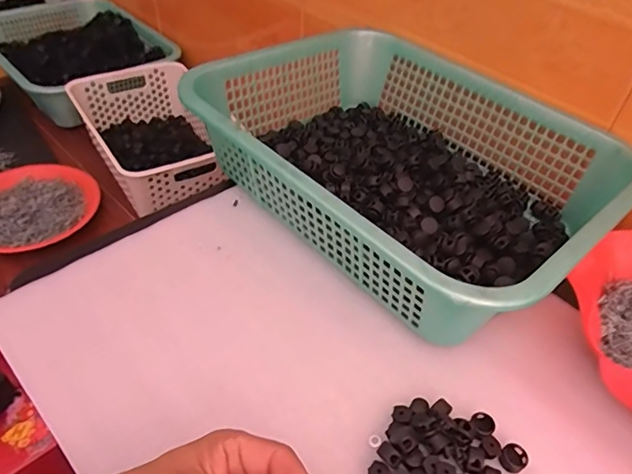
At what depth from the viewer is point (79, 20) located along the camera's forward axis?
45.97 inches

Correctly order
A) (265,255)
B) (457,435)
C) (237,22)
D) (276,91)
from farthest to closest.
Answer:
1. (237,22)
2. (276,91)
3. (265,255)
4. (457,435)

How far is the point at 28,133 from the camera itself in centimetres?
95.7

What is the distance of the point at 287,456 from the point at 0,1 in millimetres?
1538

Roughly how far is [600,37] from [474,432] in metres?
0.377

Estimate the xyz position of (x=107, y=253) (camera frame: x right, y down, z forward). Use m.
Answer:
(-0.188, 0.015, 0.454)

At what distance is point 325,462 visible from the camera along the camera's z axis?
330 mm

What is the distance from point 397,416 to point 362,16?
0.549 metres

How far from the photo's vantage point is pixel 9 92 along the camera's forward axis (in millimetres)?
1041

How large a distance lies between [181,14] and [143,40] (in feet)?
0.437

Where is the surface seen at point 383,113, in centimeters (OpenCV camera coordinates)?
(8.8, -16.0, 63.5)

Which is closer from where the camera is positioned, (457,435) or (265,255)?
(457,435)

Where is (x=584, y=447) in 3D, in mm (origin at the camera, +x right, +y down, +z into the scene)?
(190, 149, 340)

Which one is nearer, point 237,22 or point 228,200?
point 228,200

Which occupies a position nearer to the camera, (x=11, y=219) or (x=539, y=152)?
(x=539, y=152)

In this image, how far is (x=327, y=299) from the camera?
43.2cm

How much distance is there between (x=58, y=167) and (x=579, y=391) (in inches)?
32.78

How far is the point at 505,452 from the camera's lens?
1.085 ft

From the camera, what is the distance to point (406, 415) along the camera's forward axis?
344 mm

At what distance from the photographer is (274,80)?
1.857ft

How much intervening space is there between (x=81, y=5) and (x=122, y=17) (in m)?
0.145

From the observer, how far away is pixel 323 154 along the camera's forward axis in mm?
554

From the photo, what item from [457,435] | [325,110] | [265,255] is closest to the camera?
[457,435]
